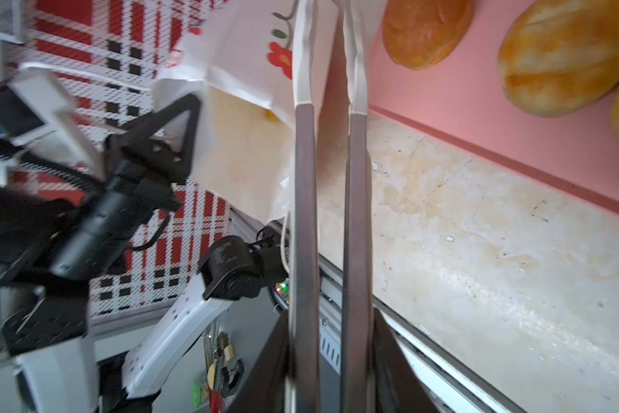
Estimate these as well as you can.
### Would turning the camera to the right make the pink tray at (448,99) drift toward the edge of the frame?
no

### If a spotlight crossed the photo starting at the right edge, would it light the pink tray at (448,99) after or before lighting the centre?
before

